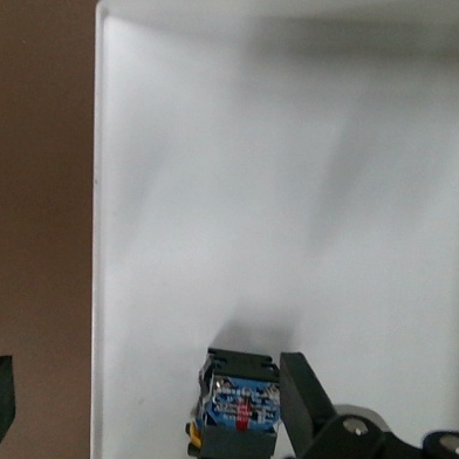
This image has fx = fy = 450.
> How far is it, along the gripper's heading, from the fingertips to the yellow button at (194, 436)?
Roughly 90 millimeters ahead of the tips.
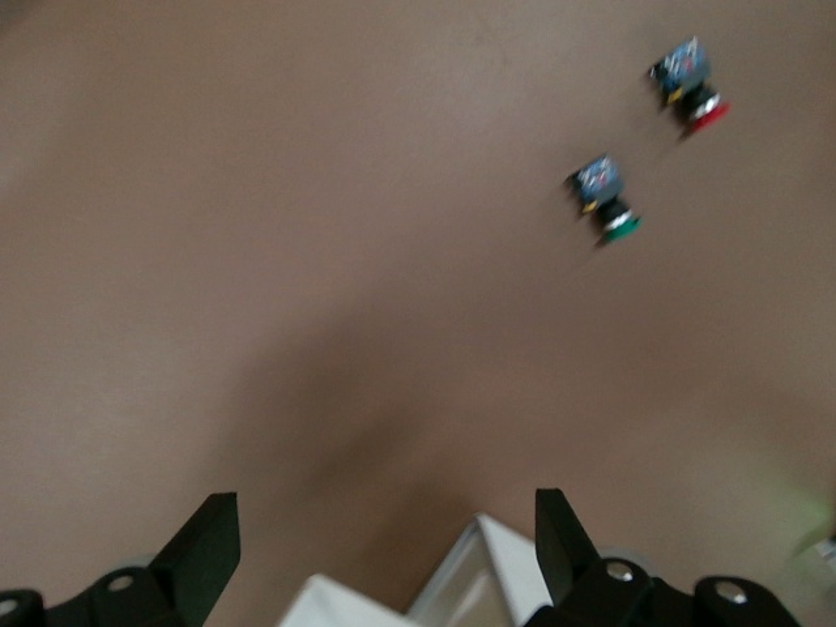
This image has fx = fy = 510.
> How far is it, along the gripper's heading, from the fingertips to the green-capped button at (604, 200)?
Roughly 337 millimeters ahead of the tips.
